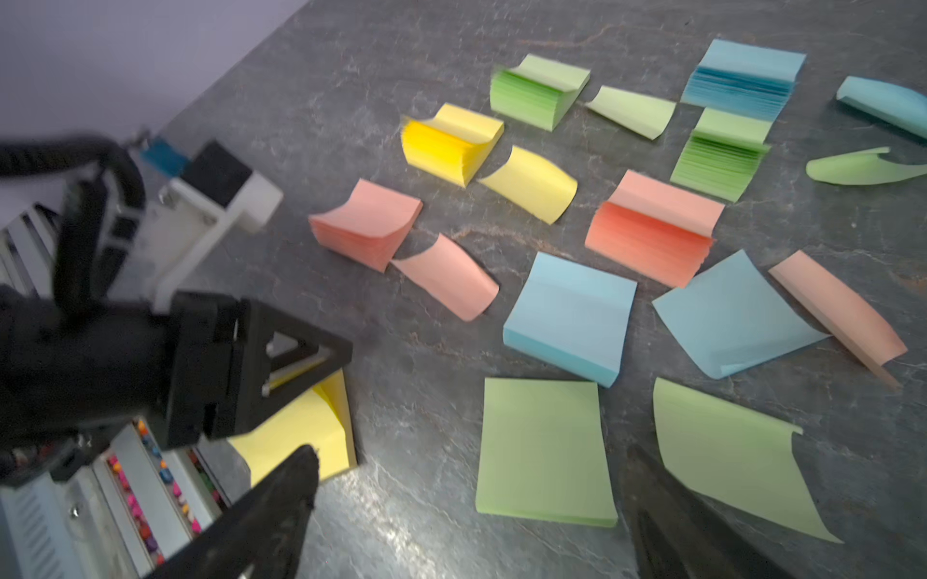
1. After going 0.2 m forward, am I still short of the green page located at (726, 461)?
No.
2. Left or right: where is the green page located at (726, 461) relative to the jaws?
Right.
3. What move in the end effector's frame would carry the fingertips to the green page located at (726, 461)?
Right: 0.156 m, down: 0.090 m, forward: 0.069 m.
